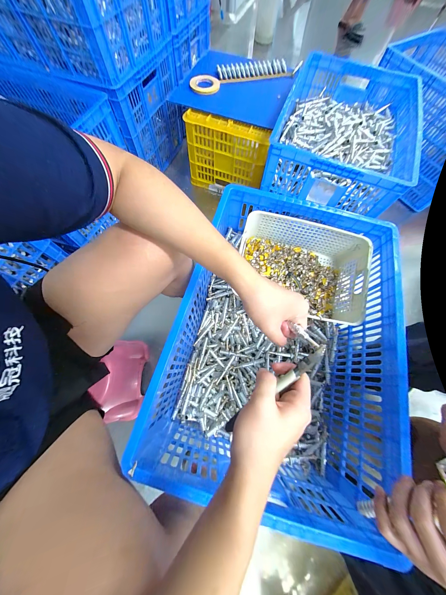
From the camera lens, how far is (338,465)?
1.467 feet

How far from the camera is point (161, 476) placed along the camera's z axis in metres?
0.311

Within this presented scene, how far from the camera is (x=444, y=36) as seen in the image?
0.886 m

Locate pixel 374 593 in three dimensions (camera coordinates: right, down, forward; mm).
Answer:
(265, 519, 335)

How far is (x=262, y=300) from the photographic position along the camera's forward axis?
0.268 meters

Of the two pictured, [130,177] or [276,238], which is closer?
[130,177]

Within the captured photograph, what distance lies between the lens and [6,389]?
0.596 feet

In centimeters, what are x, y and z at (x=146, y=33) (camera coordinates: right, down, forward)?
(-28.8, -100.0, 72.5)

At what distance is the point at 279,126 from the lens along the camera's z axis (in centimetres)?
74.7

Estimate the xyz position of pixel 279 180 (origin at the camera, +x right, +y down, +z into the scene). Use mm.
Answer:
(218, -452, 742)

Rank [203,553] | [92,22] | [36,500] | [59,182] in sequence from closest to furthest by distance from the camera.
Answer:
[203,553]
[59,182]
[36,500]
[92,22]

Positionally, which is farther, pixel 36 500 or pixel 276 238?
pixel 276 238

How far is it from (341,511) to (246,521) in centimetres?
34.3

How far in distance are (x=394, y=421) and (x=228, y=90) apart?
4.414 feet

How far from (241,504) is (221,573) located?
44 mm

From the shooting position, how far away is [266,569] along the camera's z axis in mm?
577

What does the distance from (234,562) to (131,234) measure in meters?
0.378

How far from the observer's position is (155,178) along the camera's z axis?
0.253m

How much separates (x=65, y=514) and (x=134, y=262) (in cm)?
33.4

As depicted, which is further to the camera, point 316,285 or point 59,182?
point 316,285

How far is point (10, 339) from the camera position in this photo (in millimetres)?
182

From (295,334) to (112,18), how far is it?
3.528ft

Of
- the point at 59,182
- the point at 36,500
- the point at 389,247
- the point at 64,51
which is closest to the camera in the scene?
the point at 59,182
